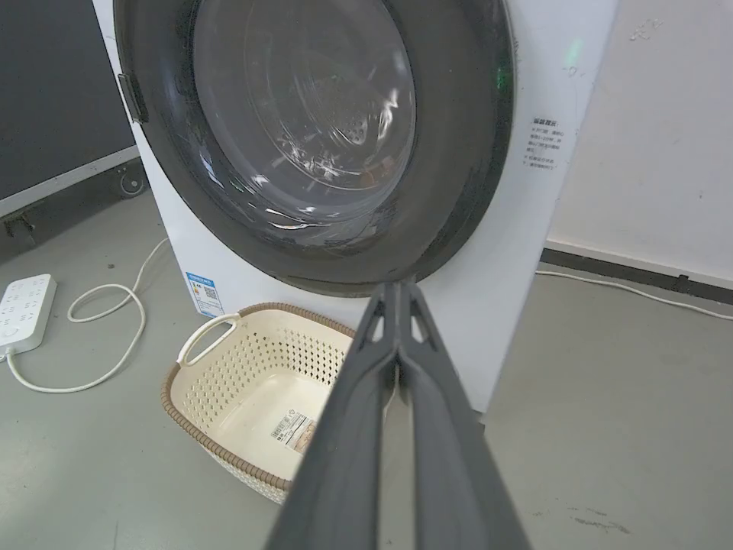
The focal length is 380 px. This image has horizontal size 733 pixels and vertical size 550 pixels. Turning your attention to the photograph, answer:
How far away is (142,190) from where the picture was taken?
1362 millimetres

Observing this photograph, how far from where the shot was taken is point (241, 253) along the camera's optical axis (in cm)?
57.1

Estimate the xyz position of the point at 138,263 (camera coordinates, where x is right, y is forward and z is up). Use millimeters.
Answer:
(-606, 1018, 30)

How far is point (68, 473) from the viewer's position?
57.8 centimetres

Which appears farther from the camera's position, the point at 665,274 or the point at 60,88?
the point at 60,88

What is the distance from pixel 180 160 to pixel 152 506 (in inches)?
19.49

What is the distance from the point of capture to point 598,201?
849mm

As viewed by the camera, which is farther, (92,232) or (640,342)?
(92,232)

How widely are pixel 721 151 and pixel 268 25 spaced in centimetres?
87.5

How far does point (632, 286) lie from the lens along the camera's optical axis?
2.941ft

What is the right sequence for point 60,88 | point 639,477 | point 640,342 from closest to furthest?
1. point 639,477
2. point 640,342
3. point 60,88

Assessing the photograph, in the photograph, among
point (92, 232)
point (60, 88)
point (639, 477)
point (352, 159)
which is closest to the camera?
point (352, 159)

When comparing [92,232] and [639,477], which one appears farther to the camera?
[92,232]

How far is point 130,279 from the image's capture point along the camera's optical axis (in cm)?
96.4

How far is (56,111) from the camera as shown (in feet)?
3.288

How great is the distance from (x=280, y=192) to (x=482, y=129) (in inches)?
12.93

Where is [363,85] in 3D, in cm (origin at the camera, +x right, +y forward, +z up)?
(-0.3, 42.4, 21.7)

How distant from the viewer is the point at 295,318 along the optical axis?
644 mm

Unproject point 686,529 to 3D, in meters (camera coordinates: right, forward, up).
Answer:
(0.456, 0.486, -0.366)

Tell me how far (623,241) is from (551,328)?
30.3 cm

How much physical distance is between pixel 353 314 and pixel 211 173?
0.959ft

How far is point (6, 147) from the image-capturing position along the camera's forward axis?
0.918 m

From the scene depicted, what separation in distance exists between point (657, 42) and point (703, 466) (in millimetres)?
756
